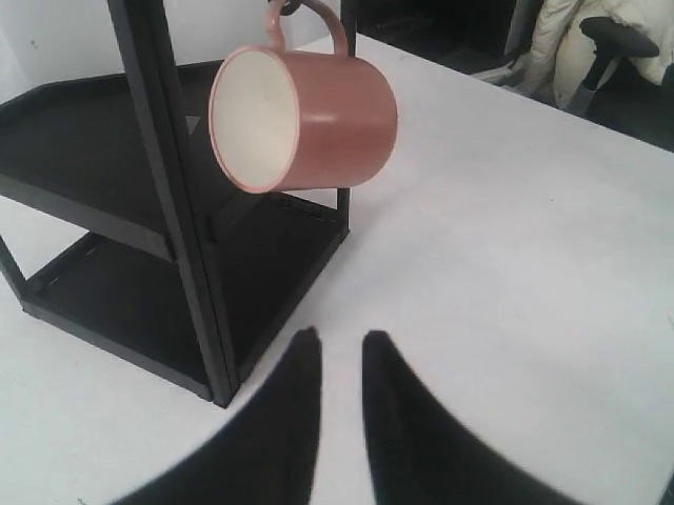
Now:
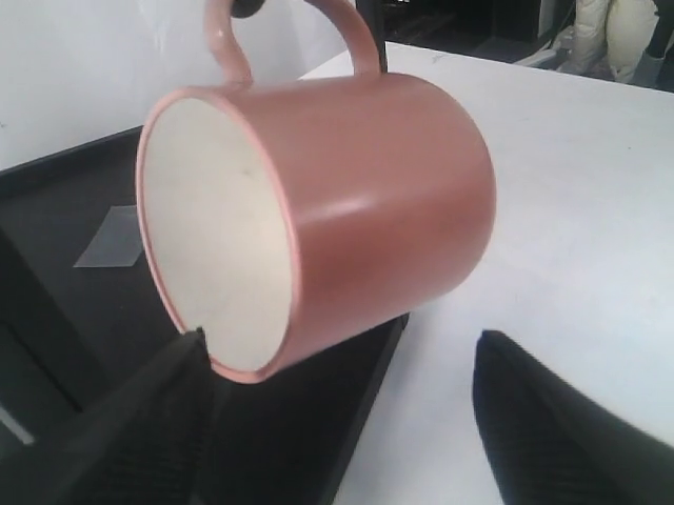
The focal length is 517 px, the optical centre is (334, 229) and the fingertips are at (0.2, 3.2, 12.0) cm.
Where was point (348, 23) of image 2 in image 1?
[331, 20]
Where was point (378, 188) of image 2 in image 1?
[340, 114]
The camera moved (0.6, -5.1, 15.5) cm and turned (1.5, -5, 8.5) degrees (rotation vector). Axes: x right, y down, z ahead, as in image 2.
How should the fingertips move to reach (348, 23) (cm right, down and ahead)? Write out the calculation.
Match in image 1: (331, 20)
Lens distortion: small, but the parallax is too slight for a reliable depth
Depth ≈ 17.0 cm
Right of the camera = (x - centre x) · depth / focal length = (348 - 334) · 17.0 / 517 = 0.5 cm
Down from the camera = (y - centre y) · depth / focal length = (23 - 229) · 17.0 / 517 = -6.8 cm
Offset = (right, down, depth) - fingertips = (0.5, -6.8, 17.0) - (0.2, 3.2, 12.0) = (0.3, -10.0, 5.0) cm
Between the fingers? no
